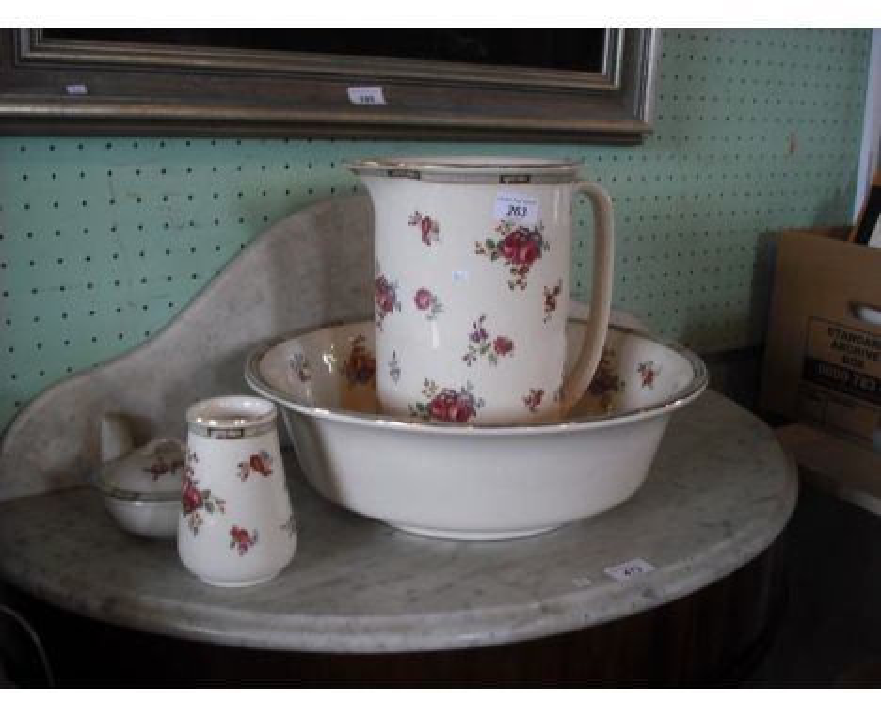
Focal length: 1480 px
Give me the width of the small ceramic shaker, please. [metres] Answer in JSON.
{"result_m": 0.09}
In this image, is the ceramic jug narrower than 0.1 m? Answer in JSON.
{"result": false}
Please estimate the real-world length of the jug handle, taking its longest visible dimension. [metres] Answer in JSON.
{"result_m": 0.22}
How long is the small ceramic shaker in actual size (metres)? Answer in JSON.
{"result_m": 0.16}
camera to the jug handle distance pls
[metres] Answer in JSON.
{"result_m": 1.46}
